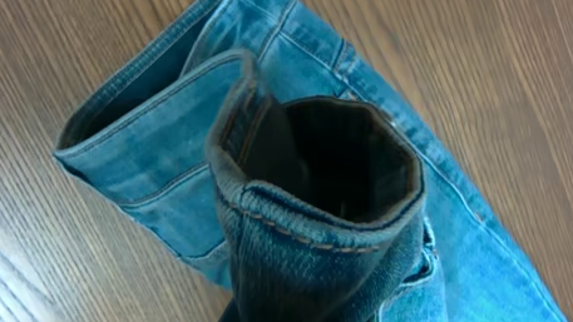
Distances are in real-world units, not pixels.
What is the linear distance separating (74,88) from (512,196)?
1.069ft

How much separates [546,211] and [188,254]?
284mm

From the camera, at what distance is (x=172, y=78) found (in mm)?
259

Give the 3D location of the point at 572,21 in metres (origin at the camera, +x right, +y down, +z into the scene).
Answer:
(0.218, -0.106, 0.314)

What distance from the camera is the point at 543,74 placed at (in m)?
0.314

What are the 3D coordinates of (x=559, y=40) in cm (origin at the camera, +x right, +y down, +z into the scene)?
(20.9, -9.2, 31.4)

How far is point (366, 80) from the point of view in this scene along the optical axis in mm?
282

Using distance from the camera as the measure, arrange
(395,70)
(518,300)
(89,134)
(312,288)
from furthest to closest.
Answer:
(518,300) → (395,70) → (89,134) → (312,288)

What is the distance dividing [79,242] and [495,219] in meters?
0.305

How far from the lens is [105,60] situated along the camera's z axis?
0.247m

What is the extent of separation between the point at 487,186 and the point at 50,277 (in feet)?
1.045

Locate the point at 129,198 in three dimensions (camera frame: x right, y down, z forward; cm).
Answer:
(-10.0, 2.4, 25.8)

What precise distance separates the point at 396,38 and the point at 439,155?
0.091m

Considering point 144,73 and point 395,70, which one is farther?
point 395,70

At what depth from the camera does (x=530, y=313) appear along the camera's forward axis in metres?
0.344

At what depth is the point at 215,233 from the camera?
0.272 m

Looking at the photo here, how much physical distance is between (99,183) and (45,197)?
3.4cm

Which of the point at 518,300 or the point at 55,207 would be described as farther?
the point at 518,300

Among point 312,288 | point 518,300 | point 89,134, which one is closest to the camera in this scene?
point 312,288

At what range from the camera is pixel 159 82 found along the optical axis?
258mm

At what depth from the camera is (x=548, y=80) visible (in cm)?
31.6

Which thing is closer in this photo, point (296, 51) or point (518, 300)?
point (296, 51)

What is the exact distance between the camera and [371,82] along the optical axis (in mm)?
283
